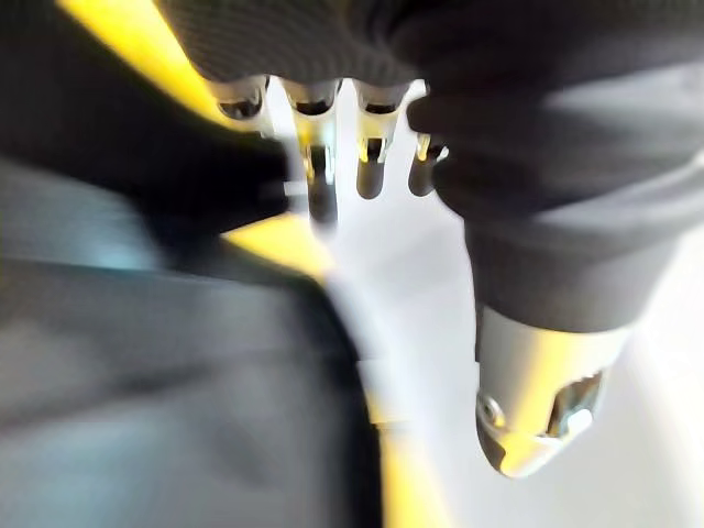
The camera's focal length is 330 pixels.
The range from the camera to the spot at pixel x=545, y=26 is 0.04 m.
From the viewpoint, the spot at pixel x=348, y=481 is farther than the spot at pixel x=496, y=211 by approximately 0.15 m.
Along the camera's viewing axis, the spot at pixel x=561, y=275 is 0.06 m out.
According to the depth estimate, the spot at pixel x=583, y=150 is 0.05 m from the camera.
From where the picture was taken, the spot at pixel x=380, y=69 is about 0.07 m away.
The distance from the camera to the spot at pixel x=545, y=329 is 0.07 m.
